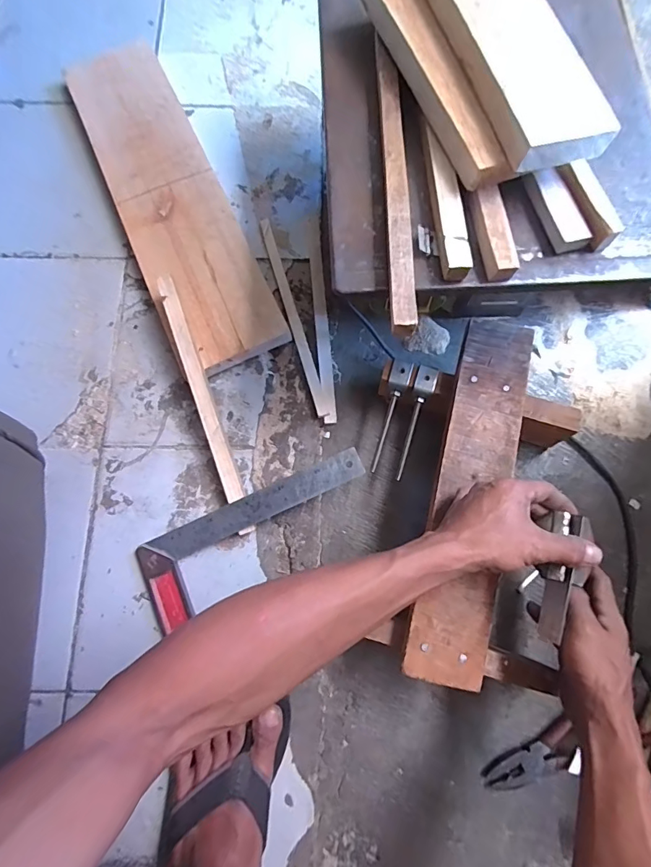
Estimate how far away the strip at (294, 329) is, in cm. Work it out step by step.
Edge pixels: (261, 220), (324, 422)
Real span ~ 31.5 cm
Span in pixels = sqrt((324 - 261)**2 + (422 - 220)**2) = 212 px
Focal length ~ 430 px
Depth = focal length * real span / span in pixels = 430 * 31.5 / 212 = 63.9 cm
